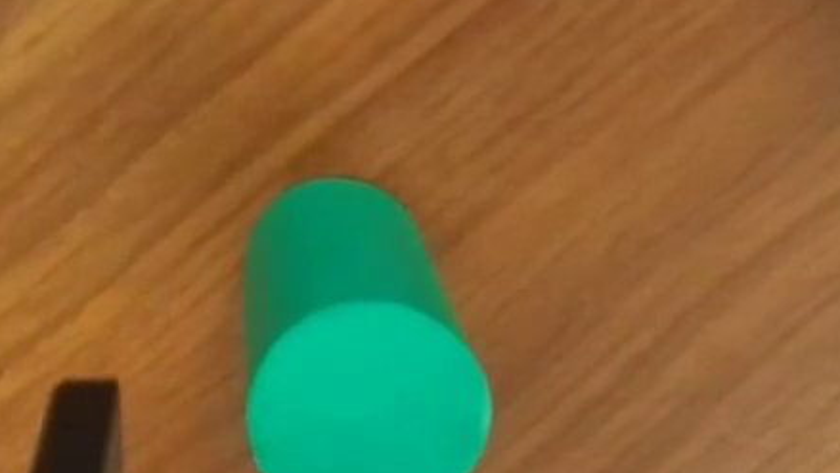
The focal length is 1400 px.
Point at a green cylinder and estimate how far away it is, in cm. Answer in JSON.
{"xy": [370, 397], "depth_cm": 17.0}
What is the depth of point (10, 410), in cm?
23.3
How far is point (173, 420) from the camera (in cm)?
23.4
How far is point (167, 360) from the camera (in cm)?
23.0
